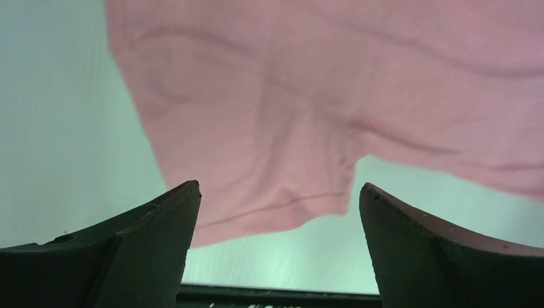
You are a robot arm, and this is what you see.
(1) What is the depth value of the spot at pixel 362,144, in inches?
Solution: About 10.0 in.
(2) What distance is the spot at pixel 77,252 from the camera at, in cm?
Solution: Looks like 6.1 cm.
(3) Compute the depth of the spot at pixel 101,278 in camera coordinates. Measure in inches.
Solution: It's about 2.7 in away.
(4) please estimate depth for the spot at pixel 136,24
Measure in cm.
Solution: Somewhere near 19.3 cm.
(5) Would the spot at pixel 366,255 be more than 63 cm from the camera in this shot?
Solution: No
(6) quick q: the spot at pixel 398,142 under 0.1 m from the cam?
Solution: No
